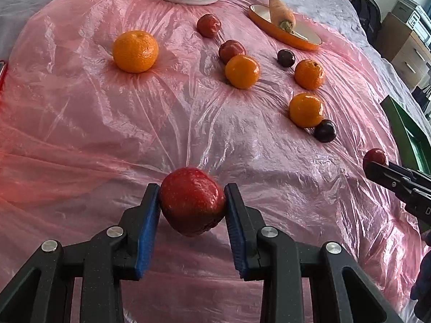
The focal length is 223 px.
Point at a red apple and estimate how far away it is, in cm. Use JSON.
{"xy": [192, 203], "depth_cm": 9.7}
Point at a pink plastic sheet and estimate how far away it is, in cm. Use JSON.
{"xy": [81, 123], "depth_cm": 15.0}
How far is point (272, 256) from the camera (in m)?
0.06
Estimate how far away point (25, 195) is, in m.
0.11
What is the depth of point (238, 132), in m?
0.19
